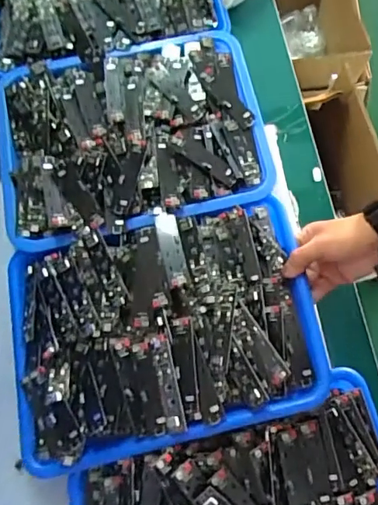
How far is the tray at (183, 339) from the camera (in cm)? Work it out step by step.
Edge pixels: (19, 390), (312, 305)
Actual span ≈ 33.3 cm
Span in the image = √((312 − 19)² + (390 − 305)²) = 305 px
Focal length ≈ 480 px
Distance from the camera = focal length × actual span ÷ span in the image = 480 × 33.3 ÷ 305 = 52.4 cm
